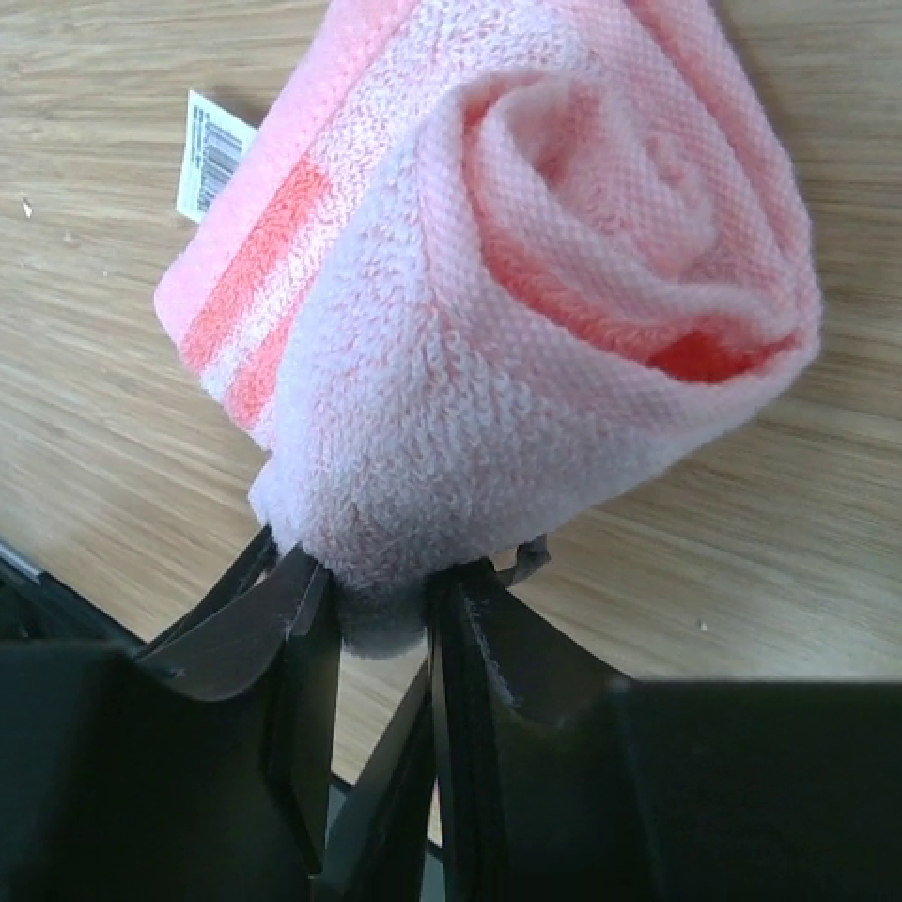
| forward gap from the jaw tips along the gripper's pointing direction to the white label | 4 inches |
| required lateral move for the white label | Left |
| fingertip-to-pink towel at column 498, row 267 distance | 3 inches |
